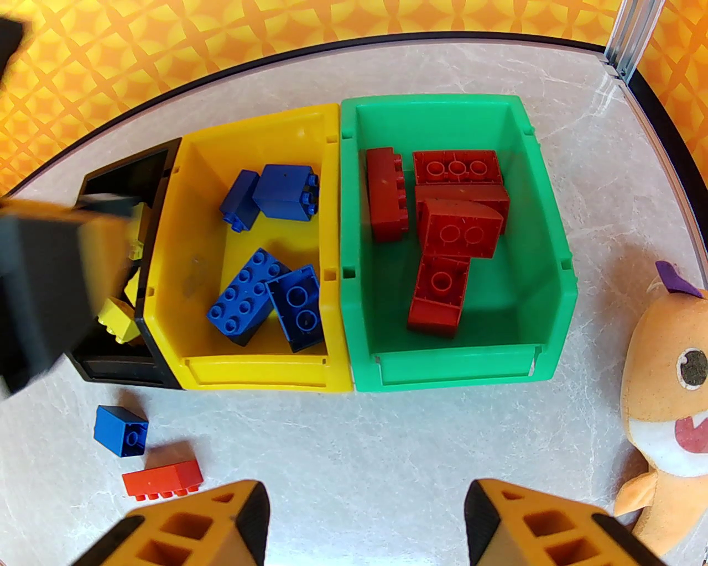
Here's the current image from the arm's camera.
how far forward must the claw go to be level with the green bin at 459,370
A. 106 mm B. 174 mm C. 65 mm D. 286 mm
A
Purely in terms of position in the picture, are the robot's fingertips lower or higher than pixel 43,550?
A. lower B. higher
B
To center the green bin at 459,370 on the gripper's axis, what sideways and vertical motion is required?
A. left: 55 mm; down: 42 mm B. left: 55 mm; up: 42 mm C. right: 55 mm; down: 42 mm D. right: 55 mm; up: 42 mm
C
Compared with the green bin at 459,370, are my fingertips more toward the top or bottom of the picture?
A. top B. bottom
B
